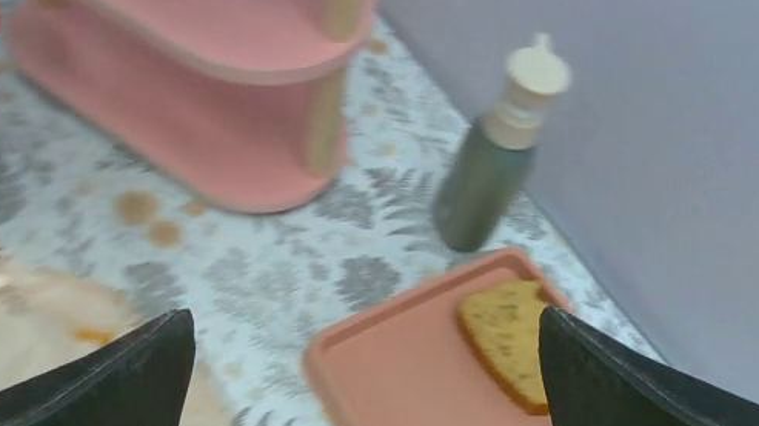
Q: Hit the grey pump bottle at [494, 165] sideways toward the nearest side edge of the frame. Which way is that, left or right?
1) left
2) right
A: 2)
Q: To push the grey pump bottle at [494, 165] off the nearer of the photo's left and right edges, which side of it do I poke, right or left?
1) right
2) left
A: 2)
